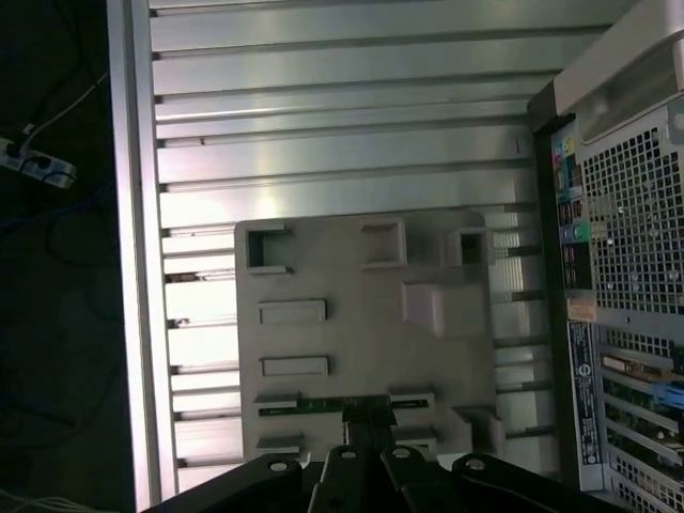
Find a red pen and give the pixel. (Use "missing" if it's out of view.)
missing
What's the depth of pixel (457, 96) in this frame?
37.7 cm.
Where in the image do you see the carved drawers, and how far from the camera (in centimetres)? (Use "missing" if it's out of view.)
missing
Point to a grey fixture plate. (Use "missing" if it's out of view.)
(363, 342)
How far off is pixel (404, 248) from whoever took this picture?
32.6 cm.
